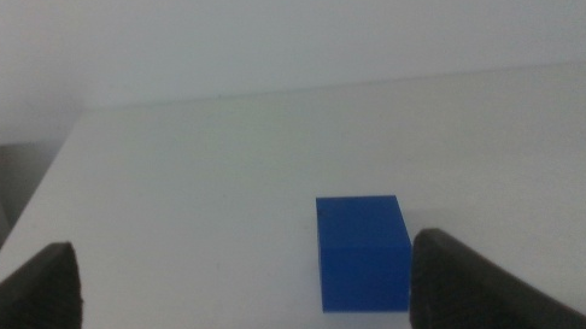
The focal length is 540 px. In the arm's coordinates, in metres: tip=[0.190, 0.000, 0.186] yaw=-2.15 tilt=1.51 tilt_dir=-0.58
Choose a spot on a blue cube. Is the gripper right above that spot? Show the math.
Blue cube: at (363, 253)
Where the gripper would land: below the image
Error right in the image ≈ 0.057 m
Error up in the image ≈ 0.152 m
Image right, in the arm's axes = (cos(yaw), sin(yaw)) = (cos(-2.15), sin(-2.15)) = (-0.547, -0.837)
Image up, in the arm's axes = (-sin(yaw), cos(yaw)) = (0.837, -0.547)
Move = error right × image right + error up × image up = 0.057 × (-0.547, -0.837) + 0.152 × (0.837, -0.547) = (0.096, -0.131) m
Target = tip + move = (0.190, 0.000) + (0.096, -0.131) = (0.286, -0.131) m
Length of the move = √(0.096² + (-0.131)²) = 0.162 m
Lined up (within 0.02 m)? 0.162 ≥ 0.02, so no
